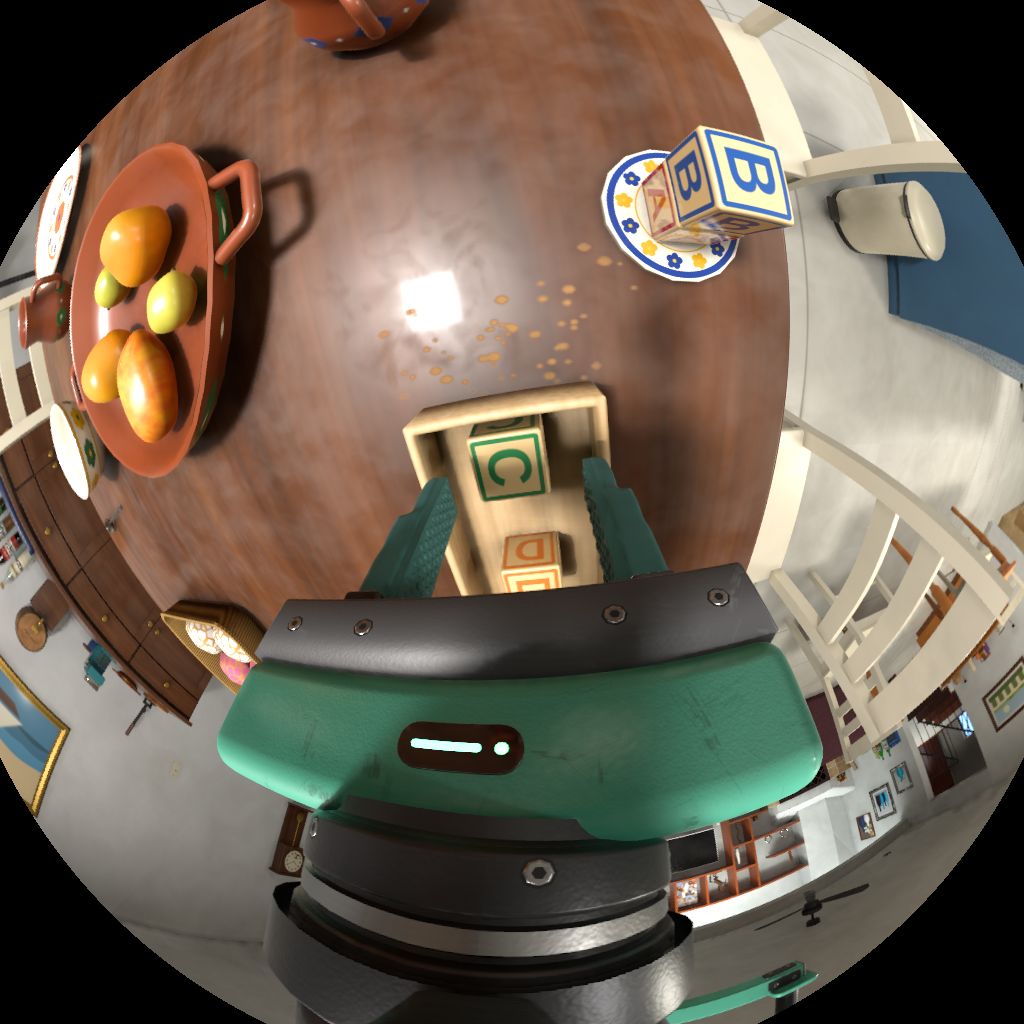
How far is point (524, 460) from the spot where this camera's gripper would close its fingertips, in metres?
0.029

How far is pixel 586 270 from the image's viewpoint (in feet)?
0.517

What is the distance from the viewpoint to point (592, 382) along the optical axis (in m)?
0.190

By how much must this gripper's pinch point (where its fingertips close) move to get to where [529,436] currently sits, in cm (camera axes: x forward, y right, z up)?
(1.7, 0.7, 2.7)

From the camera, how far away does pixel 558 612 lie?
0.061 metres

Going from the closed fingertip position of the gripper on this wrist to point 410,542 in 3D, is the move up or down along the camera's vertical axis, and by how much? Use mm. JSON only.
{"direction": "down", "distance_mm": 22}

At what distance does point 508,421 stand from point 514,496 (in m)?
0.042

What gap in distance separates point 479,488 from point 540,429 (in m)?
0.047

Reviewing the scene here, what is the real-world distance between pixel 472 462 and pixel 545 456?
0.039 m

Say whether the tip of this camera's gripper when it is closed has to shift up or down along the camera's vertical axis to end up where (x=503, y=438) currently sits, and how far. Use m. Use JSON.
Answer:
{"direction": "up", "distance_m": 0.026}

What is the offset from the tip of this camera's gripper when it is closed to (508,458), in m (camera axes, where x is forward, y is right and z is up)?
(0.024, -0.004, 0.016)

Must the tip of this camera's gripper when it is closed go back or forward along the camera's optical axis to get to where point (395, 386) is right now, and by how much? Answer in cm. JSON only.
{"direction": "forward", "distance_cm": 4.9}

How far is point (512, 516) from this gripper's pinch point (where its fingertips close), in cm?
9.3

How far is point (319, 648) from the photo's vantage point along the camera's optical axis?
6.0 centimetres

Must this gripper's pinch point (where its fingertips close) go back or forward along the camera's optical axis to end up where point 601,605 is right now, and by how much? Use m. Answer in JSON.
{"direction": "back", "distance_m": 0.092}

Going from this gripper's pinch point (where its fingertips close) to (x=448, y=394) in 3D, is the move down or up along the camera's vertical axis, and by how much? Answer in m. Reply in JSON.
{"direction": "up", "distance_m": 0.062}

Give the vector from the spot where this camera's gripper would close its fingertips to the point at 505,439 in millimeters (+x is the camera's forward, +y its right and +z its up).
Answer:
(18, -5, 25)

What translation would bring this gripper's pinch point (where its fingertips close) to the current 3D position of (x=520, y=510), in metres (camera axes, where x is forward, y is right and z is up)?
(0.089, 0.004, -0.010)

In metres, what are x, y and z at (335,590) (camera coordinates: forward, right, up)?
(0.313, -0.181, -0.080)

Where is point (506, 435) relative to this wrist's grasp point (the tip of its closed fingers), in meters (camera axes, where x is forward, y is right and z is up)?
(0.018, -0.005, 0.027)
